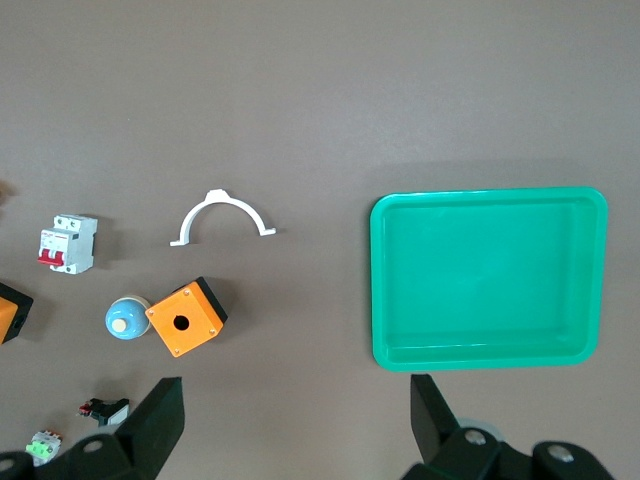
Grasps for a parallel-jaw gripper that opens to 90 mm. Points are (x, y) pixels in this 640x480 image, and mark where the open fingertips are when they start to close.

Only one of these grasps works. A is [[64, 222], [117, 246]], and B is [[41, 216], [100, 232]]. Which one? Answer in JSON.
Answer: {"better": "B", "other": "finger_hits_object"}

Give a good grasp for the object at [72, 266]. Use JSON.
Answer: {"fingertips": [[37, 243], [95, 253]]}

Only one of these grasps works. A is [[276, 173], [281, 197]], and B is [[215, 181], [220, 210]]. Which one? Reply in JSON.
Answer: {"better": "B", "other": "misses"}

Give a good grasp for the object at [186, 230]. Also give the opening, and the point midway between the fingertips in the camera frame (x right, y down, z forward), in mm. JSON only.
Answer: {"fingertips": [[215, 183], [219, 209]], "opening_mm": 37, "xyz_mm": [-150, -65, 554]}

